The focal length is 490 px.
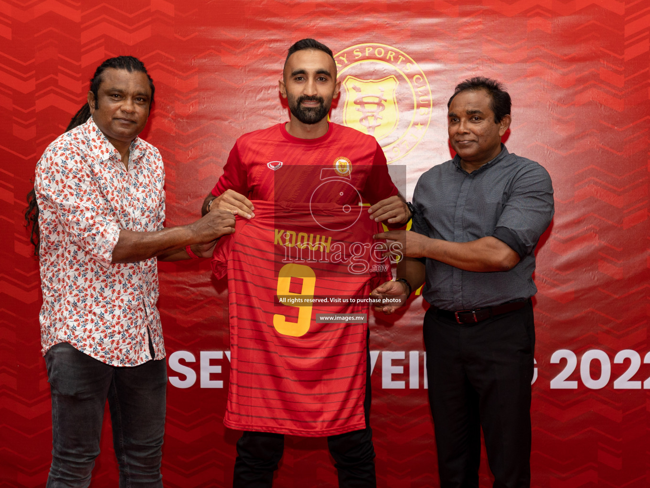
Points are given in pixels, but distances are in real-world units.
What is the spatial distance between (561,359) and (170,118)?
100 inches

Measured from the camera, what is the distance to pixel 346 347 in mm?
1867

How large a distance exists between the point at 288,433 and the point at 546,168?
1.96 meters

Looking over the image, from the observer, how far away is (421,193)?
7.04ft

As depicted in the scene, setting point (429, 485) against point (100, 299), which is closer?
point (100, 299)

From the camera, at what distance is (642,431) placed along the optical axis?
2682 millimetres

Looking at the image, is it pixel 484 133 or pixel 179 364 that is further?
pixel 179 364

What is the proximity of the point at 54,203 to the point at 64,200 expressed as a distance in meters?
0.04

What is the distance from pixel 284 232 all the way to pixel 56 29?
192 centimetres

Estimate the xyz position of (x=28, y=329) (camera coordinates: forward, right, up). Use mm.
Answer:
(2802, -1650, -474)

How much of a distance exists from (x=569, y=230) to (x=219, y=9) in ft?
7.48

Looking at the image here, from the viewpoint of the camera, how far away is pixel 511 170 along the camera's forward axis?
6.48 ft

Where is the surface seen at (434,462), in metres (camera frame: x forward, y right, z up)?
(2.78, 0.62, -1.24)

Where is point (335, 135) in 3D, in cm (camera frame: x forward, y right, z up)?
(202, 4, 44)

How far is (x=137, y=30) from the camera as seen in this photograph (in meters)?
2.73

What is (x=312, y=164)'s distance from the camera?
1951 millimetres

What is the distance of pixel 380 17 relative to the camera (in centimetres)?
270

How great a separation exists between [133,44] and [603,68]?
8.43 feet

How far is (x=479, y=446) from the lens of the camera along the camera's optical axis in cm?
202

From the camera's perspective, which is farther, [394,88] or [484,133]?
[394,88]

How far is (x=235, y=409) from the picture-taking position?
72.9 inches
